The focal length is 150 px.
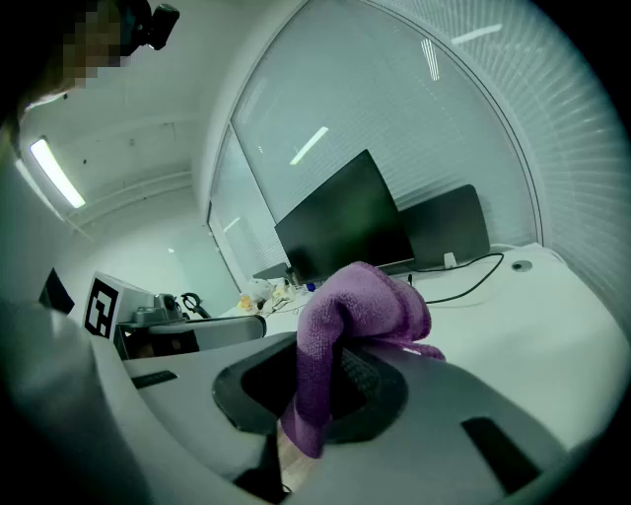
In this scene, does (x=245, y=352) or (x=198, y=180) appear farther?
(x=198, y=180)

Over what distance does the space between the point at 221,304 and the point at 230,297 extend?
213 millimetres

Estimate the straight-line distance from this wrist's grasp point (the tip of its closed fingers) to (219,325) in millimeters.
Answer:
87

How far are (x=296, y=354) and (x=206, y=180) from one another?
250.9cm

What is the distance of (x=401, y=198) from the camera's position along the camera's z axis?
0.499m

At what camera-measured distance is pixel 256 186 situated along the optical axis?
1.024 meters

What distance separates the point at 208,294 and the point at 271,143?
107.59 inches

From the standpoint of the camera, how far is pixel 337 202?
49.0 centimetres

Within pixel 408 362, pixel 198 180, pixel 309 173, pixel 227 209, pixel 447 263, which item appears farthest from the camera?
pixel 198 180

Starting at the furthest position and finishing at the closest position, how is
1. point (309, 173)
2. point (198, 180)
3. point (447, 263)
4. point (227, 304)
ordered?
point (227, 304)
point (198, 180)
point (309, 173)
point (447, 263)

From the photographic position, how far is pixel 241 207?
1.303 meters

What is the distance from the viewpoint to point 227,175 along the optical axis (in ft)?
4.186

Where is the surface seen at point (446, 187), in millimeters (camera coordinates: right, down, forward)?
(438, -229, 380)

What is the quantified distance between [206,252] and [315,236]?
9.204ft

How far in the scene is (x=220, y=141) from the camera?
43.16 inches

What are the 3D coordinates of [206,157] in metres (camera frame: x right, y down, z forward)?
(-1.435, -1.298, 1.481)

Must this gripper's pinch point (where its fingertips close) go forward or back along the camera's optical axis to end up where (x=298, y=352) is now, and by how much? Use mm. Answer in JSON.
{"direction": "back", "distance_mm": 29}

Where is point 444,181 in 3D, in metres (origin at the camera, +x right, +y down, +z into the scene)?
(0.430, -0.248, 0.376)

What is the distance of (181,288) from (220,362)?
3197 mm

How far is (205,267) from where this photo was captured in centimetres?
243.2

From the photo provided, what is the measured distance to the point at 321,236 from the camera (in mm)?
594

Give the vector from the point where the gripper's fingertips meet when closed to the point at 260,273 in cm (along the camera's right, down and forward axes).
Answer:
(-56.1, 13.1, 137.3)

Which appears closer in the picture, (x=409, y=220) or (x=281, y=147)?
(x=409, y=220)

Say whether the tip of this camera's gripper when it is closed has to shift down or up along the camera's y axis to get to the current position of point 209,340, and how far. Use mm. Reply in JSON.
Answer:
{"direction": "down", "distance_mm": 26}

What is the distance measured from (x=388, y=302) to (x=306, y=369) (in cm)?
6.2

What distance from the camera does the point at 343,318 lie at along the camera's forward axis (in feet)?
0.272

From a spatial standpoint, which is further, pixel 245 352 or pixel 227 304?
pixel 227 304
